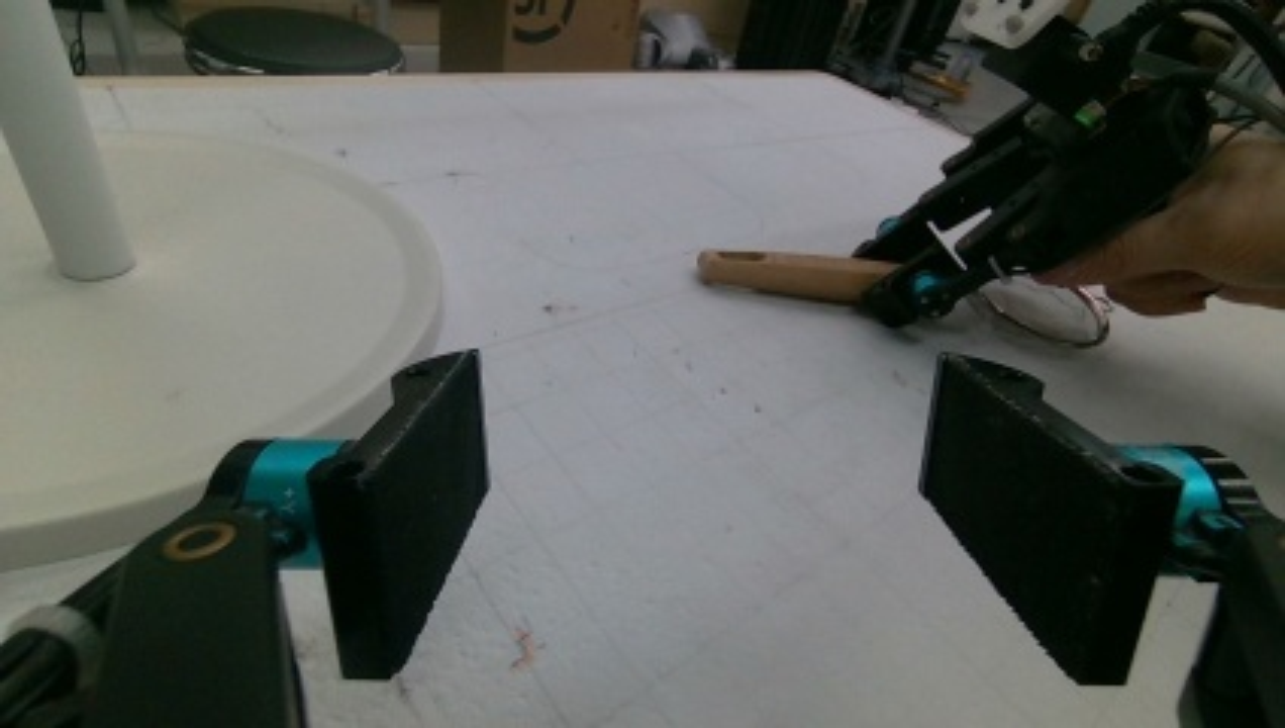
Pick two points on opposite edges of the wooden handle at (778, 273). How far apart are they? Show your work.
True size ~ 8.4 cm
Edge pixels: (697, 265), (875, 283)
Size in the image = sqrt((875 - 697)**2 + (283 - 265)**2) = 179 px
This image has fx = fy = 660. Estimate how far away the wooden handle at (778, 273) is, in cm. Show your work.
Distance = focal length * true size / size in the image = 660 * 8.4 / 179 = 31.0 cm
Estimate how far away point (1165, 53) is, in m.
0.26
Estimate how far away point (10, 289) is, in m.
0.20
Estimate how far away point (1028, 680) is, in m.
0.18
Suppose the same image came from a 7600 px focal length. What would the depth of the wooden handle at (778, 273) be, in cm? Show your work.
Distance = focal length * true size / size in the image = 7600 * 8.4 / 179 = 356.6 cm
